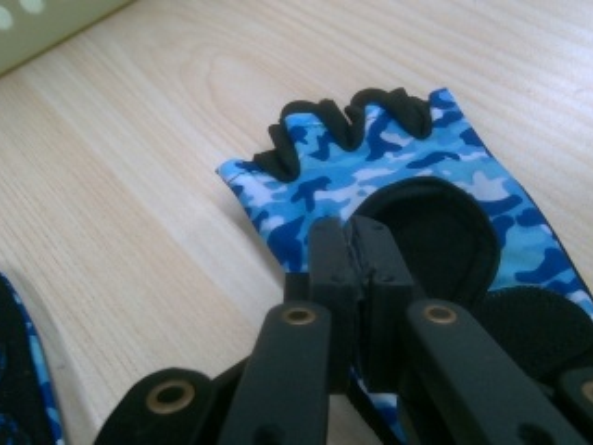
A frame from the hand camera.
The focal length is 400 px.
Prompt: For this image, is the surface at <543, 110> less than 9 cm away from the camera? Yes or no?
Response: No

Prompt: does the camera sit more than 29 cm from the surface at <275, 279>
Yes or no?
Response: No

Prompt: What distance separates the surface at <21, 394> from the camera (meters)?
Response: 0.113 m

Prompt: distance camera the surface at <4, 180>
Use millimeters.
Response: 162 mm

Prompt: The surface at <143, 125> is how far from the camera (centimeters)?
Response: 17.1 cm

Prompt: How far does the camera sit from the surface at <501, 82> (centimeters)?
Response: 16.7 cm

